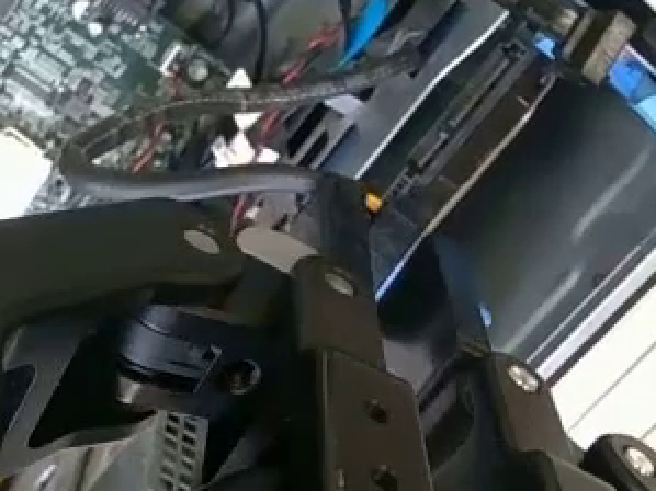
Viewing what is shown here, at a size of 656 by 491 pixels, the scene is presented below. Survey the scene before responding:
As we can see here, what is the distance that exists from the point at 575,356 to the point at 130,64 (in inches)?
7.89

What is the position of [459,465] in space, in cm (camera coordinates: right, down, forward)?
(1.8, 3.0, 11.8)

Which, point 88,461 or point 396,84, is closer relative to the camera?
point 396,84

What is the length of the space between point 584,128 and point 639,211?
0.057 meters

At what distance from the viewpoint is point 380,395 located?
0.098 metres

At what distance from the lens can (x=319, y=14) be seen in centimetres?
33.8

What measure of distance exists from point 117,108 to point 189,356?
0.248 meters

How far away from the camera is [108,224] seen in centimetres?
10.7

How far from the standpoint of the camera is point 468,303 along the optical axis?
0.145 m

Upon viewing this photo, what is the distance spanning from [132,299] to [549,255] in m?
0.183

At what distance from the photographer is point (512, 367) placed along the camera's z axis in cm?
12.9

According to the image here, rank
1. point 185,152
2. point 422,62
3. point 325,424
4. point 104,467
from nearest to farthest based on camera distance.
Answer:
point 325,424
point 422,62
point 104,467
point 185,152

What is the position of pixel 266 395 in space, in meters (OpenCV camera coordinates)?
(-0.008, 0.019, 0.112)

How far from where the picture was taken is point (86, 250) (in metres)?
0.101

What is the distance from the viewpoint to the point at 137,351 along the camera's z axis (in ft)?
0.353

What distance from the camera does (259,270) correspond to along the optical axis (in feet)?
0.394

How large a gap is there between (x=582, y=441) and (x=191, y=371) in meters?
0.388

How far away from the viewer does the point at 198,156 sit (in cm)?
31.3

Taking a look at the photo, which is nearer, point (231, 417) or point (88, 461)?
point (231, 417)

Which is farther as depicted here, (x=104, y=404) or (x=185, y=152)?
(x=185, y=152)

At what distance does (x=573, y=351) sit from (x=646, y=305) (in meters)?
0.214

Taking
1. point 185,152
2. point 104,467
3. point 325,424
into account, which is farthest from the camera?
point 185,152

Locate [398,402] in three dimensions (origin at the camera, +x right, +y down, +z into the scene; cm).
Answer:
(0.8, 1.8, 9.8)
